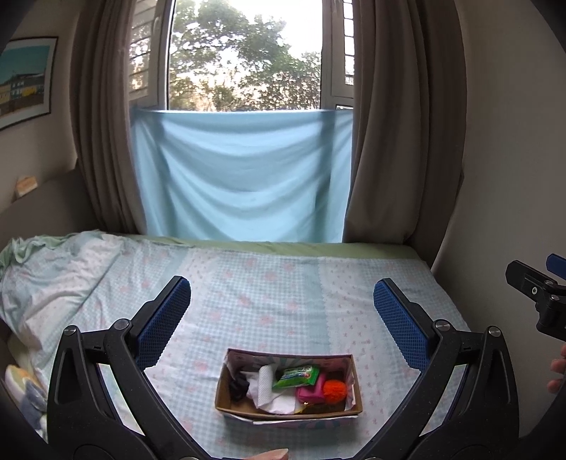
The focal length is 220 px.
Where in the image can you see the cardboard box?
(288, 412)

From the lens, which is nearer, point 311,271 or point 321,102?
point 311,271

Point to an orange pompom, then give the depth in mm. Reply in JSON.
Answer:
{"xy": [334, 391], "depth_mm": 389}

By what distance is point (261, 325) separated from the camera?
0.64 meters

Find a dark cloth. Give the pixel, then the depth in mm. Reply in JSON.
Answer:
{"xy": [239, 386], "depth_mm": 405}

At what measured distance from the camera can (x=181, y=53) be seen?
861 millimetres

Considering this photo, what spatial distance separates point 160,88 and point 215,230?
0.93 meters

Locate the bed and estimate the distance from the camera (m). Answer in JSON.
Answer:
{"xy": [269, 283], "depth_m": 0.806}

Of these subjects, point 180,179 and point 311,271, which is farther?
point 180,179

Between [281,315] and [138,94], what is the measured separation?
53.84 inches

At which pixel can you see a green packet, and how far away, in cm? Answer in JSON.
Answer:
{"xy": [297, 376], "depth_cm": 41.8}

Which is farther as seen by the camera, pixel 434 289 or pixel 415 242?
pixel 415 242

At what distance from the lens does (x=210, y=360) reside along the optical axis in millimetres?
507

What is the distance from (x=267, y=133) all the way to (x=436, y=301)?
1.09 m

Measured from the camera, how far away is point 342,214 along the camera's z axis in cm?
118.0

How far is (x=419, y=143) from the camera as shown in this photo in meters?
0.77

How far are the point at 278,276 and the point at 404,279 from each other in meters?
0.53

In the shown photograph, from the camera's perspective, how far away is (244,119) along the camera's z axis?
1.01 m

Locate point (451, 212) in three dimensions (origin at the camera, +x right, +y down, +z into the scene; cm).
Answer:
(85.9, -2.1, 86.9)

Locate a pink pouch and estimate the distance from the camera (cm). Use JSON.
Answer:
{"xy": [311, 393], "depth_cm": 38.4}

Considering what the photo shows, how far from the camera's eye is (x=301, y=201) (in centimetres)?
119.6

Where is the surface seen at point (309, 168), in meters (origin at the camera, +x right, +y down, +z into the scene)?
(0.133, -0.252, 1.111)

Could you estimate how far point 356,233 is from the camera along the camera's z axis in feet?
3.48
